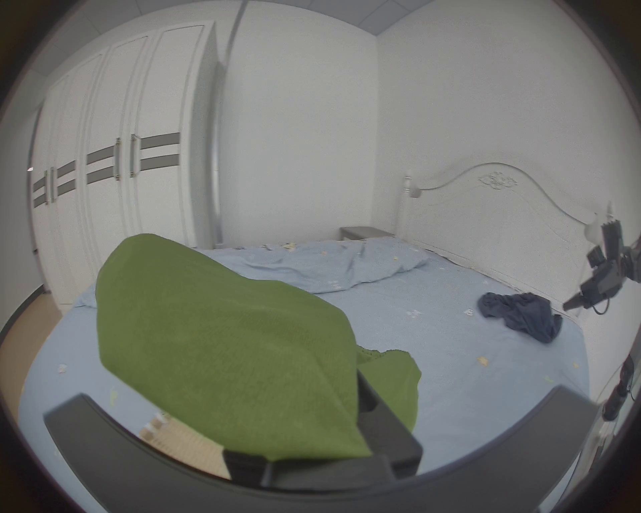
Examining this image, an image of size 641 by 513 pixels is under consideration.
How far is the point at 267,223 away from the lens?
148.1 centimetres

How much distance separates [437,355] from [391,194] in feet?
4.995

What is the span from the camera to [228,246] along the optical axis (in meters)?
1.413

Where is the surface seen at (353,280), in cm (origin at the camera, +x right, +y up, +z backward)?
(12.5, -8.6, -64.0)

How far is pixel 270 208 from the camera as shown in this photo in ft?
4.751

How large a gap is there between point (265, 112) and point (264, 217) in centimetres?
91.0

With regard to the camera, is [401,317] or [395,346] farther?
[401,317]

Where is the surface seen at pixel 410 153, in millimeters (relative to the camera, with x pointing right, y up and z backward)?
(760, 875, -1230)

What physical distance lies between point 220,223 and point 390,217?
5.070 feet

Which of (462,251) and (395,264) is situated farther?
(462,251)

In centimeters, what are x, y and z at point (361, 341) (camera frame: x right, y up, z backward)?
(9.8, -20.0, -38.0)

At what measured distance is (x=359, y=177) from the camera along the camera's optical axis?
5.499ft

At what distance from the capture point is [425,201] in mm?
1154

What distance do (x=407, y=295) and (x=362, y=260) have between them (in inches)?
9.58

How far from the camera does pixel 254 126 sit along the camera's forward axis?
1.152 m

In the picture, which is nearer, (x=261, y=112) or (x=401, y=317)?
(x=401, y=317)

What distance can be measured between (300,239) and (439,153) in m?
1.364

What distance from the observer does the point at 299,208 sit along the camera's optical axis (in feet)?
5.080

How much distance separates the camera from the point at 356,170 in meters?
1.637

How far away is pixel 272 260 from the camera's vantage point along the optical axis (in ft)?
2.343

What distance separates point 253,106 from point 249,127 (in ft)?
0.622

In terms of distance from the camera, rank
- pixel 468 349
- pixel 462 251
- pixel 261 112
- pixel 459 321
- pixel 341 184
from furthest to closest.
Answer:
pixel 341 184 → pixel 261 112 → pixel 462 251 → pixel 459 321 → pixel 468 349

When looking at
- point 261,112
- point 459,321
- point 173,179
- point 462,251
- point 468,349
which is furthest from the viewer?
point 261,112
